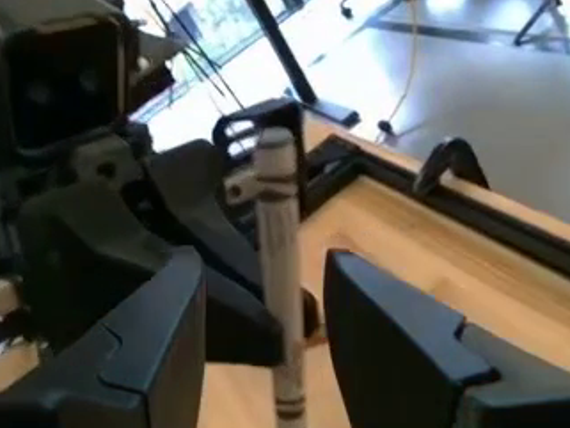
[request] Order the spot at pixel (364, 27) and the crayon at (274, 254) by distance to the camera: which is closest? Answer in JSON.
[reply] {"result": "crayon at (274, 254)"}
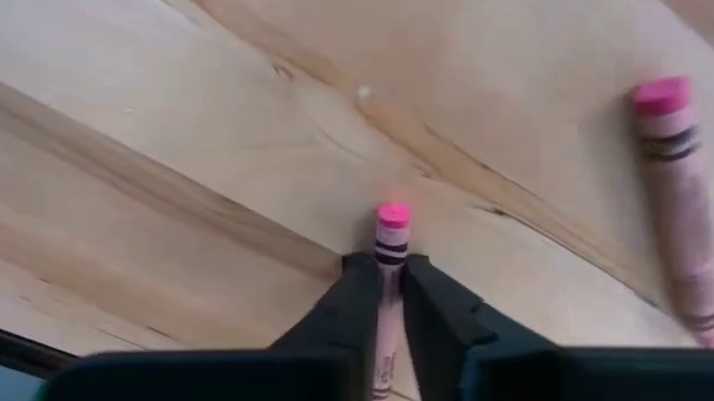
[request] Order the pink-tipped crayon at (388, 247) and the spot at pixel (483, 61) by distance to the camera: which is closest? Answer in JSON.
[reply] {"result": "spot at pixel (483, 61)"}
